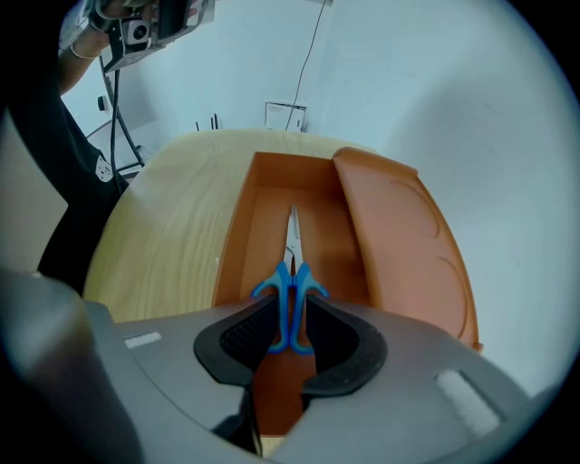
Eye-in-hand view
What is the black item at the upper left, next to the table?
It looks like a person's dark clothing, with part of an arm visible above it.

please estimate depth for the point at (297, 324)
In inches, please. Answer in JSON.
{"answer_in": 4}

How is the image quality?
Bright but slightly soft, with dark fisheye corners.

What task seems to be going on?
A gripper seems to be picking up scissors from an open box or putting them into it.

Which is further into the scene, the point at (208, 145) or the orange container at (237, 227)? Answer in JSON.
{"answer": "point at (208, 145)"}

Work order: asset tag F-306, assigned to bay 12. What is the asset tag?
F-306

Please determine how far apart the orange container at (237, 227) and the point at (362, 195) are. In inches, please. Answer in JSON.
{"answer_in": 5}

